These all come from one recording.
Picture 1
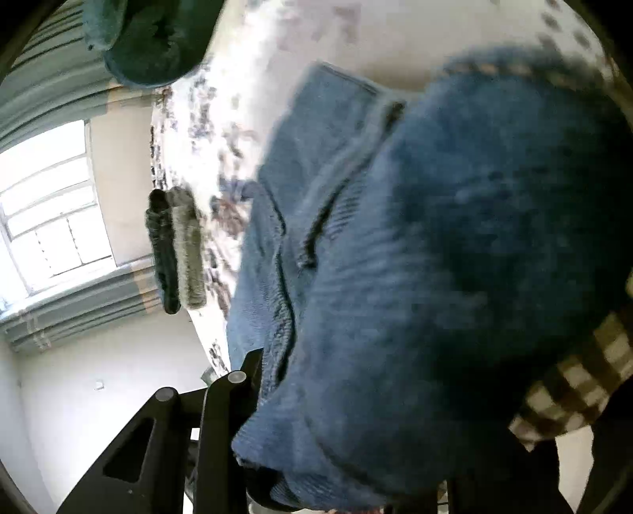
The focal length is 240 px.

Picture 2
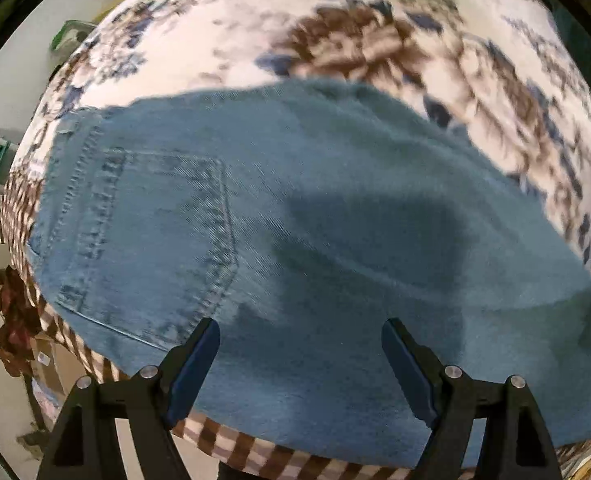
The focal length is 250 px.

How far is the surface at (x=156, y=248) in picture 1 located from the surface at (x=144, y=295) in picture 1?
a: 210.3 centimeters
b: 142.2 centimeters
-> a
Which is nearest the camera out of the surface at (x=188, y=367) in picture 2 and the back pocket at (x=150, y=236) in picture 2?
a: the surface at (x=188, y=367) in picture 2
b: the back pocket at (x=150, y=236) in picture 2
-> a
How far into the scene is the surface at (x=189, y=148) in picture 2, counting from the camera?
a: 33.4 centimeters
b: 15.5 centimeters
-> b
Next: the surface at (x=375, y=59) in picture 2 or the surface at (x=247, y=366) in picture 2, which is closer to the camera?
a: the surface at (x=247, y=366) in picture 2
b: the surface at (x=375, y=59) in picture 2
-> a
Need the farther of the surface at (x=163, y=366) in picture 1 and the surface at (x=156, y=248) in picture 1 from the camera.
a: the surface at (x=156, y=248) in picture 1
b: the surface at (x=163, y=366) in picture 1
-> b
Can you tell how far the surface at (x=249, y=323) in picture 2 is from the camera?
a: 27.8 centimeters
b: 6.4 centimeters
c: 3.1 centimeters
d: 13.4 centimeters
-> d
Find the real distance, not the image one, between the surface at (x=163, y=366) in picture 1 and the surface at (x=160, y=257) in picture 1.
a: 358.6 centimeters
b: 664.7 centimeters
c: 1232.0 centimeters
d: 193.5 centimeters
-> d
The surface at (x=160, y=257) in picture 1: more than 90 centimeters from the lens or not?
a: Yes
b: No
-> b
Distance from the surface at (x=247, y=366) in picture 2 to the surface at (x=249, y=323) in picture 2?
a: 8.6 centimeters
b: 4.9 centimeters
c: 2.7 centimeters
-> c
